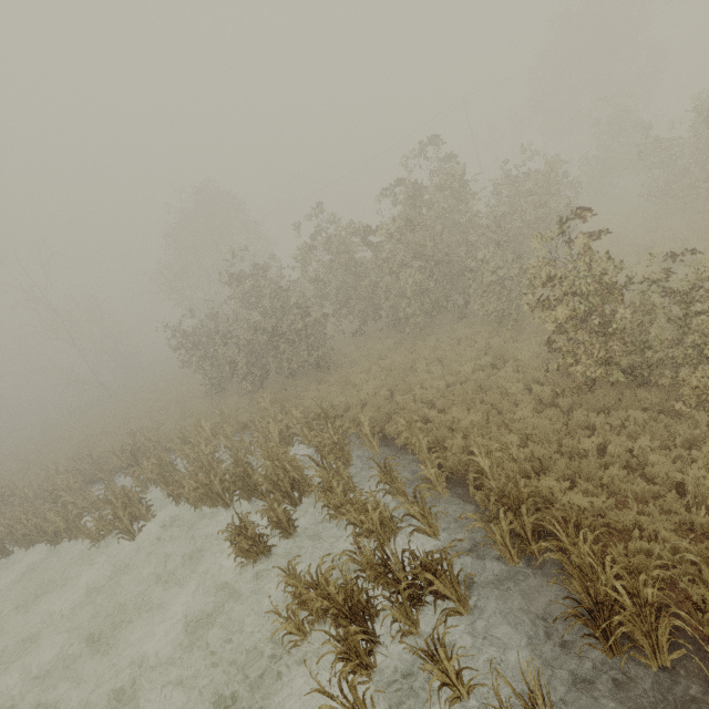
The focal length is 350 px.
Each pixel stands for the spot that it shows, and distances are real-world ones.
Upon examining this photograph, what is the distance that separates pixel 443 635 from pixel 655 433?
5.95 meters

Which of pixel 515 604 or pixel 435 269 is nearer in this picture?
pixel 515 604

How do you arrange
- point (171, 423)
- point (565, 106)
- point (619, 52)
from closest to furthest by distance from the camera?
point (171, 423) → point (619, 52) → point (565, 106)

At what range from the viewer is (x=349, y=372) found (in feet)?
55.3

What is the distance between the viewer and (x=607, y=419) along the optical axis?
768cm

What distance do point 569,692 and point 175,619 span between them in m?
8.91

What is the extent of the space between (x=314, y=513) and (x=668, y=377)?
352 inches

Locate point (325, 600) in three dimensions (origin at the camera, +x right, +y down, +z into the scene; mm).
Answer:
(-515, 4324, 6219)

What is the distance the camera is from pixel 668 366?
27.1 ft

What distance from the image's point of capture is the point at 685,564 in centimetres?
513

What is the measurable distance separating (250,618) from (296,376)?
37.7 feet

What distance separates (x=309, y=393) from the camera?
15891 mm

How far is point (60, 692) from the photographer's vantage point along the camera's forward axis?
8.59m

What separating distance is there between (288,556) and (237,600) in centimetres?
151

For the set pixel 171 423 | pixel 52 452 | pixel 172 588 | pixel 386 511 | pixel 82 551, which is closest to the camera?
pixel 386 511

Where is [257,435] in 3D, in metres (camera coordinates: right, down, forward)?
(-3.31, 2.78, 12.09)

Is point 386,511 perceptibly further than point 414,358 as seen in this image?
No

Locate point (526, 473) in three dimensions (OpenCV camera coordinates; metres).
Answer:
(3.83, 2.65, 7.89)

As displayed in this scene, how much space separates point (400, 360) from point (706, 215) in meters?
14.1

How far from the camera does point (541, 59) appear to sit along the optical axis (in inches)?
1348

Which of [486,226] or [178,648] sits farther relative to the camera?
[486,226]

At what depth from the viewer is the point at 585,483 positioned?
6.80m

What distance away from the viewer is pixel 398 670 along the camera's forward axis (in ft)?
19.5
